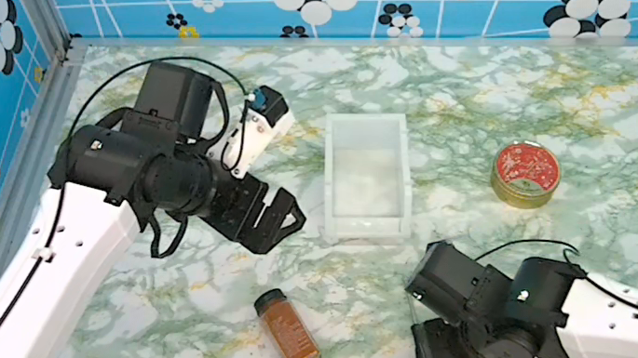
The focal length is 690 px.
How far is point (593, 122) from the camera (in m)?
1.110
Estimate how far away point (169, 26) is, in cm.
124.6
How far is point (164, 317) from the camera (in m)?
0.912
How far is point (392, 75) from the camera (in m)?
1.185
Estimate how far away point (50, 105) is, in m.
1.175
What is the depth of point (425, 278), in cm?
65.1
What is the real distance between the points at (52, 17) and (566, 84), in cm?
89.8
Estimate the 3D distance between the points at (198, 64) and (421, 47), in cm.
39.3
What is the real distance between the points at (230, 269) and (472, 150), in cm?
41.5
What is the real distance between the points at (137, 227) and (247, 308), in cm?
42.5
